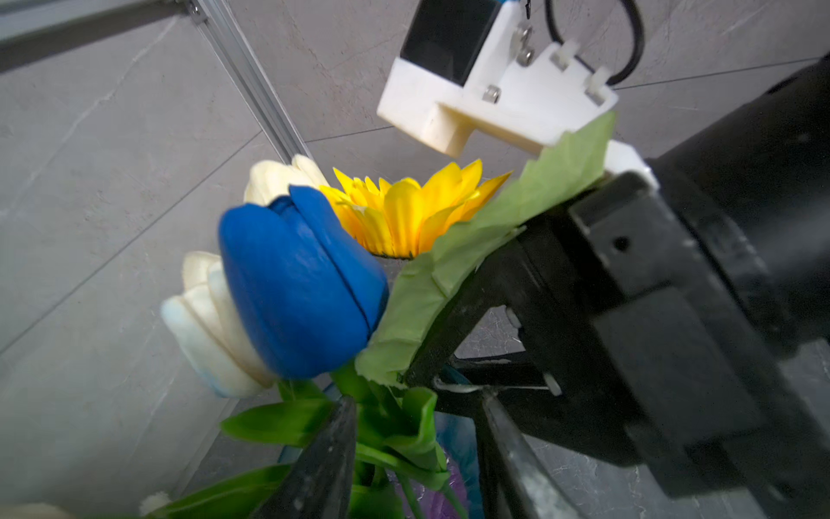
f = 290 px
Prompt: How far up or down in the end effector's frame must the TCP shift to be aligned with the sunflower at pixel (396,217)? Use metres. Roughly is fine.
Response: Move the gripper 0.05 m up.

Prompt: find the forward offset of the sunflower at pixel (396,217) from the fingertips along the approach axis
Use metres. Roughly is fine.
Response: Still 0.04 m.

